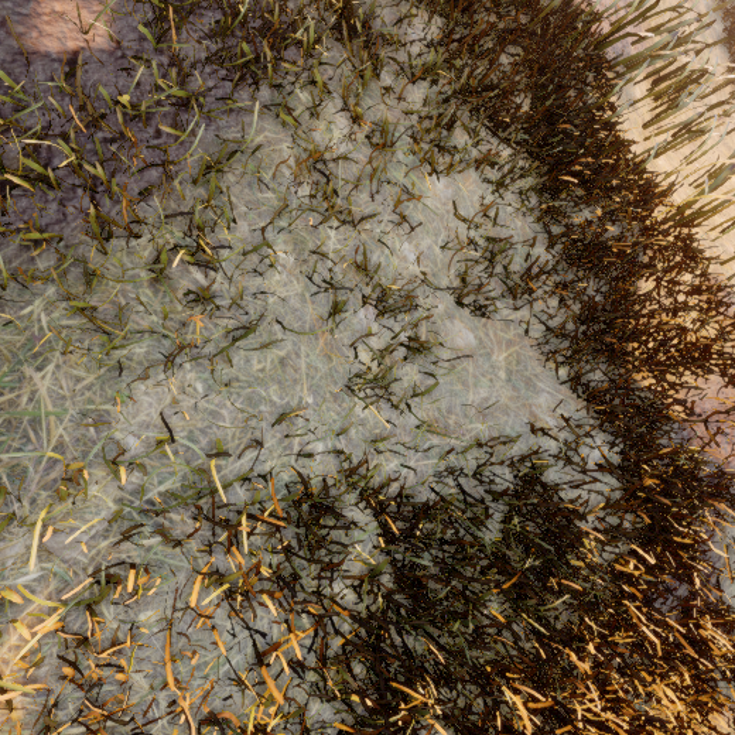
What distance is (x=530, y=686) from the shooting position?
4186 millimetres

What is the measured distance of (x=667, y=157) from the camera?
334 inches

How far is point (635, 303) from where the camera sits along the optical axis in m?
6.05

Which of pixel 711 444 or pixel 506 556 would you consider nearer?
pixel 506 556

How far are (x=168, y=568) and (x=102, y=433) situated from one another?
34.9 inches

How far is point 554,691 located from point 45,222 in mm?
5799

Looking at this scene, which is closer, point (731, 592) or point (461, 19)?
point (461, 19)

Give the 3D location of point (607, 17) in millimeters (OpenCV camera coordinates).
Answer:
(3934, -5791, 7351)

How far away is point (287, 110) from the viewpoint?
367 centimetres

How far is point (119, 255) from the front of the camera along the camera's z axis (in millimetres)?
2863

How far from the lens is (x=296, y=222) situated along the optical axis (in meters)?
3.62

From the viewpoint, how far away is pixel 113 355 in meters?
2.72

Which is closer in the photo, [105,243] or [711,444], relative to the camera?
[105,243]

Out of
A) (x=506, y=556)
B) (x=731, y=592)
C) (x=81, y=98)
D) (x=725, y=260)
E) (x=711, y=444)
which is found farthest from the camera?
(x=725, y=260)

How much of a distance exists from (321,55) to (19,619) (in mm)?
4647

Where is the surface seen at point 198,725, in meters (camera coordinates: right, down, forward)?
(-0.94, 1.97, 2.58)

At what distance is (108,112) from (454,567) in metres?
4.53

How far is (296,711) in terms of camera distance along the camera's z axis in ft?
9.31

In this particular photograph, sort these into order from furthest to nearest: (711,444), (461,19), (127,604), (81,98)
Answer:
1. (711,444)
2. (461,19)
3. (81,98)
4. (127,604)

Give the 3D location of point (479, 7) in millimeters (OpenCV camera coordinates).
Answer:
(1367, -4420, 5361)

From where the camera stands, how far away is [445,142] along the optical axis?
15.0ft

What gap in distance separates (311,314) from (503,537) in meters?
2.74

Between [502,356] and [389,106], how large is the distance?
2.85 metres
